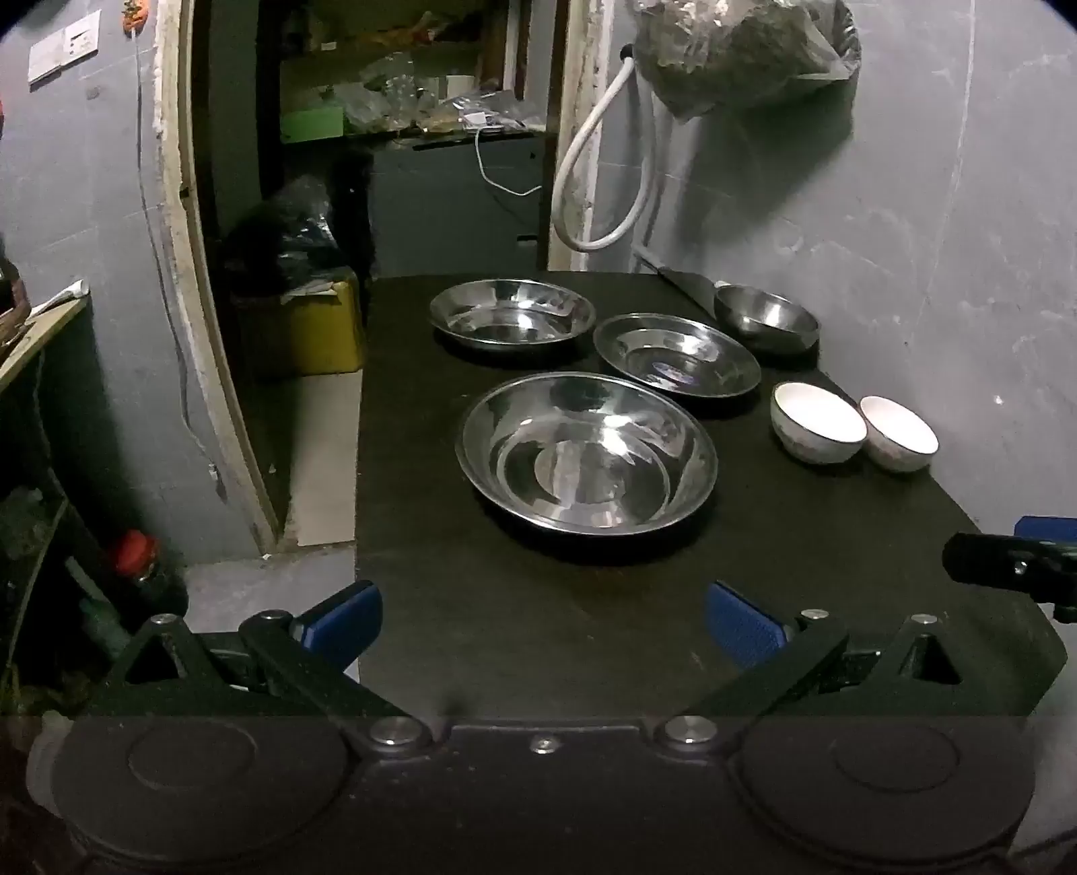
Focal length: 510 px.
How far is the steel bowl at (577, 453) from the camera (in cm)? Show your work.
Actual size: about 15.7 cm
Edge pixels: (457, 441), (717, 466)
Size in the image = sqrt((717 - 457)^2 + (466 - 441)^2) = 261 px
Distance = focal length * actual size / size in the image = 510 * 15.7 / 261 = 30.7 cm
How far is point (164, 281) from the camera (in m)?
0.718
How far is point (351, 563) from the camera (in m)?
1.201
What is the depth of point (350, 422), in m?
1.633
